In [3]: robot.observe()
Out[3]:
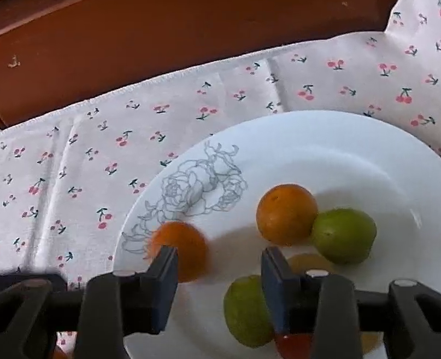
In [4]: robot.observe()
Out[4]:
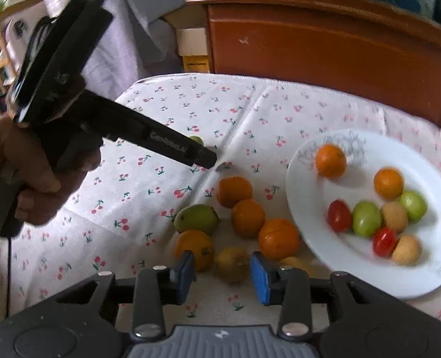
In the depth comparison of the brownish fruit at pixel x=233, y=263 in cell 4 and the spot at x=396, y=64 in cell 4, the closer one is the brownish fruit at pixel x=233, y=263 in cell 4.
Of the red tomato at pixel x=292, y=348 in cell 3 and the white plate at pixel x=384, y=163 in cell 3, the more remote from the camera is the white plate.
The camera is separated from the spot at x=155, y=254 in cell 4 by 20.5 cm.
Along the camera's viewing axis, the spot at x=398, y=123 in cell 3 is 26.9 cm out.
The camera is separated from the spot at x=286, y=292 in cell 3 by 9.9 cm.
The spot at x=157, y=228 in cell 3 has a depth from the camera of 25.1 cm.
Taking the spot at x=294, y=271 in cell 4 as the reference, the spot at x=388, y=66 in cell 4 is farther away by 19.5 cm.
